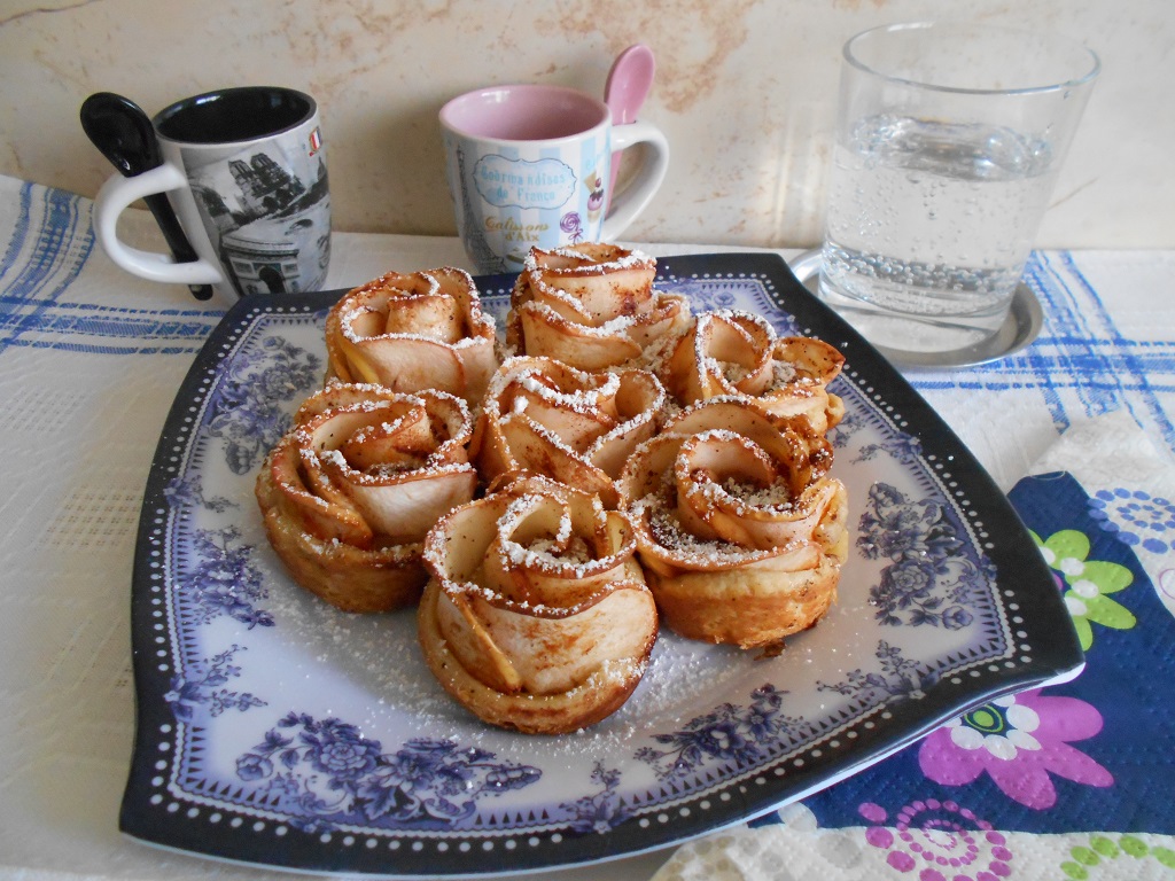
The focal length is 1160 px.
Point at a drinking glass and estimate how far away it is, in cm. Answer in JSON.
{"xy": [944, 176], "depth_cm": 40.3}
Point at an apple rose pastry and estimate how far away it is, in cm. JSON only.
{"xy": [738, 524], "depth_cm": 31.2}
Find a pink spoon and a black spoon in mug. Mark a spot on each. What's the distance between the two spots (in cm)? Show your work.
Pink spoon: at (628, 92), depth ≈ 44.4 cm
Black spoon in mug: at (135, 160), depth ≈ 40.0 cm
Difference in the image plane ≈ 17.5 cm
Depth difference = 44.4 - 40.0 = 4.4 cm
Straight-line distance = √(difference in the image plane² + depth difference²) = √(17.5² + 4.4²) = 18.0 cm
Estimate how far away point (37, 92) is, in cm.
47.1
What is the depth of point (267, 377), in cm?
39.0
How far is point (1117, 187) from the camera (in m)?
0.472
